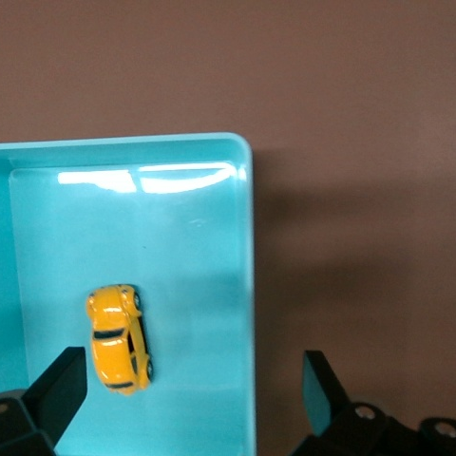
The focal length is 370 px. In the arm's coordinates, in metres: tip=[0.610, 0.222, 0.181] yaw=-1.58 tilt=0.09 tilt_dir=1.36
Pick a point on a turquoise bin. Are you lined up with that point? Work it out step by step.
Turquoise bin: at (24, 225)
Where the gripper would land: (224, 283)
Offset right in the image ~ -0.196 m
Offset up in the image ~ 0.058 m
Image right, in the arm's axes = (cos(yaw), sin(yaw)) = (cos(-1.58), sin(-1.58)) = (-0.009, -1.000)
Image up, in the arm's axes = (-sin(yaw), cos(yaw)) = (1.000, -0.009)
Move = offset right * image right + offset up * image up = -0.196 * (-0.009, -1.000) + 0.058 * (1.000, -0.009) = (0.060, 0.195) m
Target = tip + move = (0.610, 0.222) + (0.060, 0.195) = (0.670, 0.417) m
Length of the move = sqrt(0.060**2 + 0.195**2) = 0.204 m
Lined up (within 0.02 m)? 0.204 >= 0.02, so no
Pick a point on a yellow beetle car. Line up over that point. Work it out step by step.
Yellow beetle car: at (122, 358)
Where the gripper would land: (224, 283)
Offset right in the image ~ -0.089 m
Offset up in the image ~ -0.060 m
Image right, in the arm's axes = (cos(yaw), sin(yaw)) = (cos(-1.58), sin(-1.58)) = (-0.009, -1.000)
Image up, in the arm's axes = (-sin(yaw), cos(yaw)) = (1.000, -0.009)
Move = offset right * image right + offset up * image up = -0.089 * (-0.009, -1.000) + (-0.060) * (1.000, -0.009) = (-0.059, 0.090) m
Target = tip + move = (0.610, 0.222) + (-0.059, 0.090) = (0.551, 0.312) m
Length of the move = sqrt((-0.059)**2 + 0.090**2) = 0.108 m
Lined up to begin with (within 0.02 m)? 0.108 >= 0.02, so no
